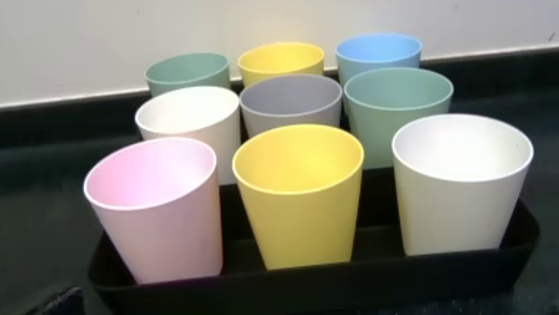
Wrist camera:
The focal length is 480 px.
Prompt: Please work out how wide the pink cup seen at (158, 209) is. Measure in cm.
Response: About 6.8 centimeters.

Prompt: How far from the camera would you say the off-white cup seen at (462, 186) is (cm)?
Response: Roughly 24.0 centimeters.

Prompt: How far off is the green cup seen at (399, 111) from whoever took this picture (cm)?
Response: 30.8 centimeters or so.

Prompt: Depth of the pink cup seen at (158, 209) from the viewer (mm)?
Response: 247 millimeters or so.

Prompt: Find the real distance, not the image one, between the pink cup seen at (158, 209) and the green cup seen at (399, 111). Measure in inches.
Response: Roughly 6.4 inches.

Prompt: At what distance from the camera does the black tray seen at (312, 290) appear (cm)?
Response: It's 27.1 centimeters away.

